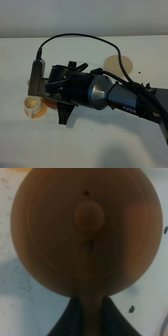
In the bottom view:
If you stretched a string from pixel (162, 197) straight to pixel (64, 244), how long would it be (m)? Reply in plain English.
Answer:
The distance separating pixel (162, 197) and pixel (64, 244) is roughly 0.172 metres.
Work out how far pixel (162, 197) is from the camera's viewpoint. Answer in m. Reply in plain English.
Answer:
Relative to the camera, pixel (162, 197) sits at a depth of 0.253 metres.
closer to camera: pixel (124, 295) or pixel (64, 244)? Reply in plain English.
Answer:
Out of pixel (124, 295) and pixel (64, 244), closest to the camera is pixel (64, 244).
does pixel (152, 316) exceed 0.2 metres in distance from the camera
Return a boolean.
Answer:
True
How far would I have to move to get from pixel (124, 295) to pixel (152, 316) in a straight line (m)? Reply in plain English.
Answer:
The estimated distance from pixel (152, 316) to pixel (124, 295) is 0.065 metres.
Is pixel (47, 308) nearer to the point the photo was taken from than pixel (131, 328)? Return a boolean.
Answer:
False
